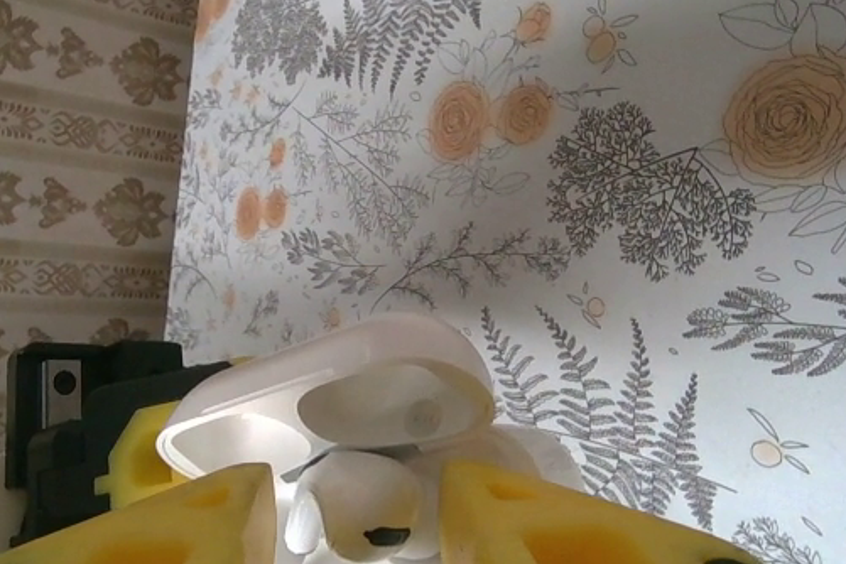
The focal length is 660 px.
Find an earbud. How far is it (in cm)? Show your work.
Location: (357, 500)
Edges: (345, 558), (363, 453)
Size in the image = sqrt((363 - 345)^2 + (558 - 453)^2) = 107 px
Real size ≈ 1.5 cm
Distance = focal length * real size / size in the image = 660 * 1.5 / 107 = 9.3 cm
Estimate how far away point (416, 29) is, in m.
0.354
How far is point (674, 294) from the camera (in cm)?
22.8
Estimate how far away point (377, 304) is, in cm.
36.0
